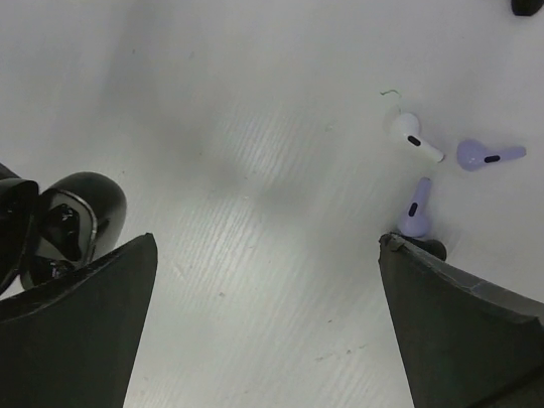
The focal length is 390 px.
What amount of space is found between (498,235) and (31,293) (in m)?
0.212

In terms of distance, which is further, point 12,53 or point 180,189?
point 12,53

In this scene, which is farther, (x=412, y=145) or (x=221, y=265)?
(x=221, y=265)

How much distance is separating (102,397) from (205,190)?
0.161 m

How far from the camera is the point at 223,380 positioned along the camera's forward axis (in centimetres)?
25.7

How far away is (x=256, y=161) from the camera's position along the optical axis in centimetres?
24.2

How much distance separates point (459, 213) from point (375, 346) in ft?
0.295

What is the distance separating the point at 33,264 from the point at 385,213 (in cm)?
17.3

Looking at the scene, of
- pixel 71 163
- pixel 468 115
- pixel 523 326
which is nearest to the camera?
pixel 523 326

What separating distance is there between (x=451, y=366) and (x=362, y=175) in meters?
0.145

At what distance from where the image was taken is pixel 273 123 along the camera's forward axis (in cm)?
23.7

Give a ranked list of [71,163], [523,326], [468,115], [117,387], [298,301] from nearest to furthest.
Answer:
1. [523,326]
2. [117,387]
3. [468,115]
4. [298,301]
5. [71,163]

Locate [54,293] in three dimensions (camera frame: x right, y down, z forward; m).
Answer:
(-0.049, 0.020, 0.089)

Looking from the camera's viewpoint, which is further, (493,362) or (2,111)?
(2,111)

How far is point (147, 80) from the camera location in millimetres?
257

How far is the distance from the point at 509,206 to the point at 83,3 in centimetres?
29.7

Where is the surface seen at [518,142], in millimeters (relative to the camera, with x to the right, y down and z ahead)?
(129, -32, 203)

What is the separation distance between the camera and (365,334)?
0.757 ft

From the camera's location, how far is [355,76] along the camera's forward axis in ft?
0.731

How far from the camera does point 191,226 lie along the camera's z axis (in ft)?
0.839

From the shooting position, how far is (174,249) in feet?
0.853

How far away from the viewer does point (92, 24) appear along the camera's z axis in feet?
0.871

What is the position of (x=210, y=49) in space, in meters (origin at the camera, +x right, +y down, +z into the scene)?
(-0.039, -0.097, 0.245)
